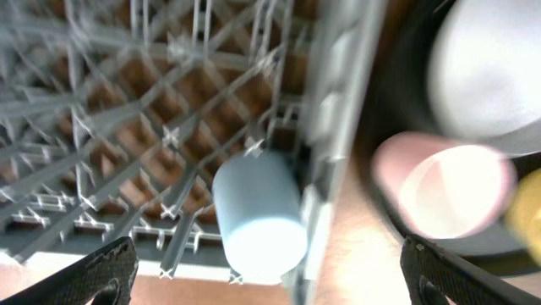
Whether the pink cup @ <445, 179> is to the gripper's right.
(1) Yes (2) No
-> 1
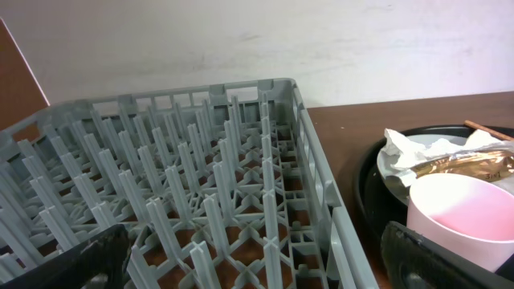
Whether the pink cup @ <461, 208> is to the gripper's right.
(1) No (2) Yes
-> 2
